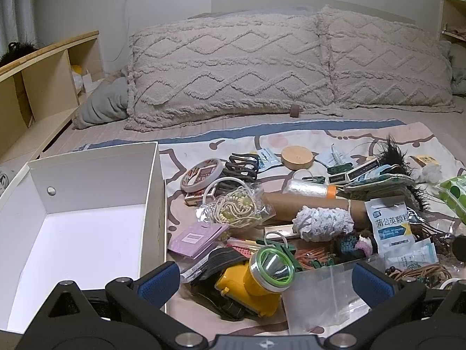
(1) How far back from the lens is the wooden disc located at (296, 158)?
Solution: ~0.527 m
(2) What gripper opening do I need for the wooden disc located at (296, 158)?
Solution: ~0.067 m
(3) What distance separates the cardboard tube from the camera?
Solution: ~0.386 m
